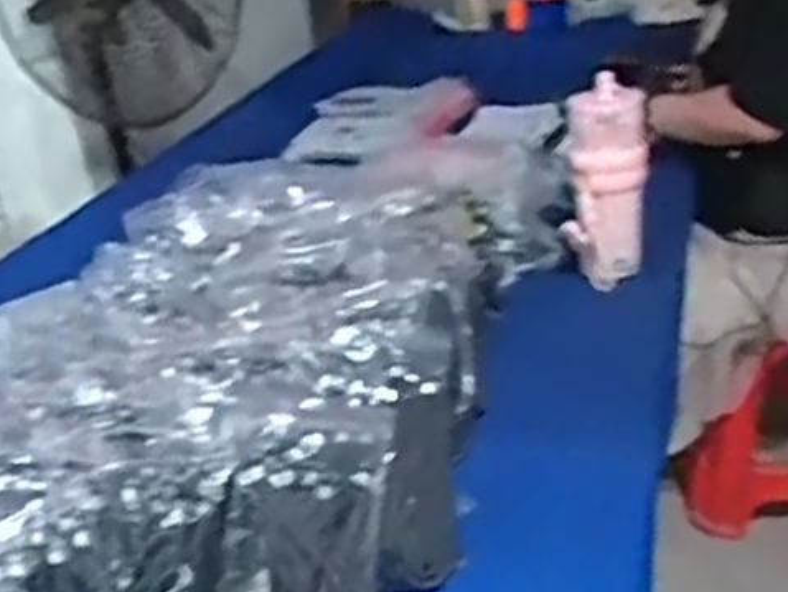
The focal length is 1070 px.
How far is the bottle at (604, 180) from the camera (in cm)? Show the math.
Edge pixels: (610, 72), (602, 292)
Physical span: about 26.5 cm
Span in pixels = sqrt((610 - 602)^2 + (292 - 72)^2) = 220 px
Depth = focal length * physical span / span in pixels = 1070 * 26.5 / 220 = 128.9 cm
